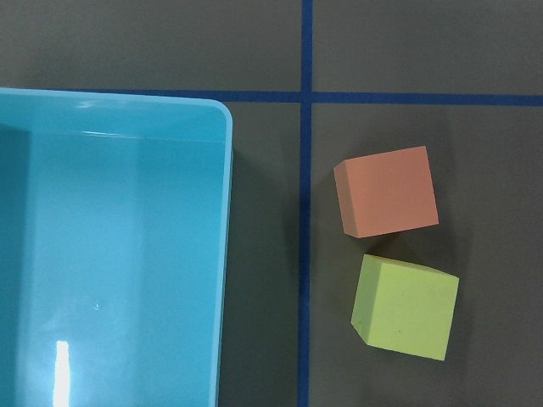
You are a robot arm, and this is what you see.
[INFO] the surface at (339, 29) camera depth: 36.0 cm.
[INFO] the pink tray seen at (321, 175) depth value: No pink tray visible.
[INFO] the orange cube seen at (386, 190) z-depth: 30.1 cm.
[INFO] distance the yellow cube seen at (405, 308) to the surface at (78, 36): 36.9 cm.
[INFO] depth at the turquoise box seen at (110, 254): 35.8 cm.
